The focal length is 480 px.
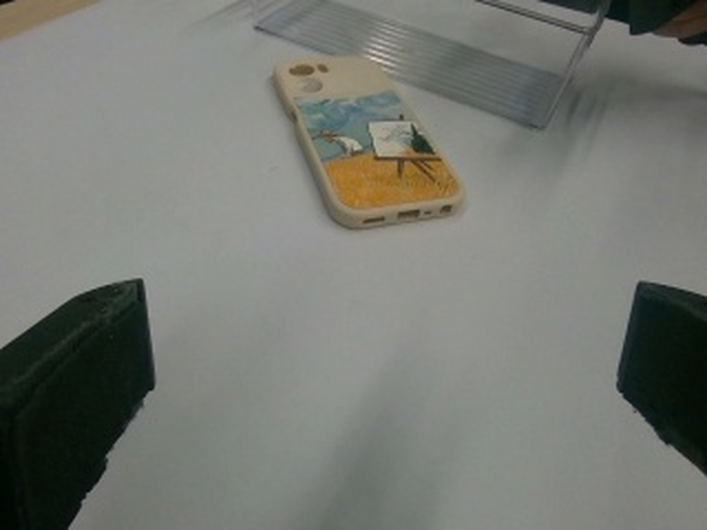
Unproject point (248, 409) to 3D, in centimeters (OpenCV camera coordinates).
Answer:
(-4.2, 5.8, 19.1)

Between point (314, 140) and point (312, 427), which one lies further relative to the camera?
point (314, 140)

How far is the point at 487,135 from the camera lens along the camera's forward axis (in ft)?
1.100

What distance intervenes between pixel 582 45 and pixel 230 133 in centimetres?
23.1

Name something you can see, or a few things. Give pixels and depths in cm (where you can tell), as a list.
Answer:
- clear tray [449,54]
- phone case [367,138]: 29.5 cm

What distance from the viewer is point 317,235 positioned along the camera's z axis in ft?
0.841

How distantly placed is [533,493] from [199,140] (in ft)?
0.845

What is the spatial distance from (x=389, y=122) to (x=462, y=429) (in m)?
0.196

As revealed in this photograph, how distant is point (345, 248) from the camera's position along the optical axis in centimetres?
25.3

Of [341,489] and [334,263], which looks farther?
[334,263]

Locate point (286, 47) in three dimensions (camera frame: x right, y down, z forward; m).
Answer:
(-0.054, -0.175, 0.383)

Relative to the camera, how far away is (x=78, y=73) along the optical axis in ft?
1.069

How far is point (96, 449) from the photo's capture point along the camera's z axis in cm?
6.9

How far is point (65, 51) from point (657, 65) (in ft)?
1.634

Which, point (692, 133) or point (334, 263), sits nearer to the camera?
point (334, 263)

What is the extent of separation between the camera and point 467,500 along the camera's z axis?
7.09 inches

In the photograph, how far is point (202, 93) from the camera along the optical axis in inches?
12.90

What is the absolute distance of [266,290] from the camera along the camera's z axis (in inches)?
9.03
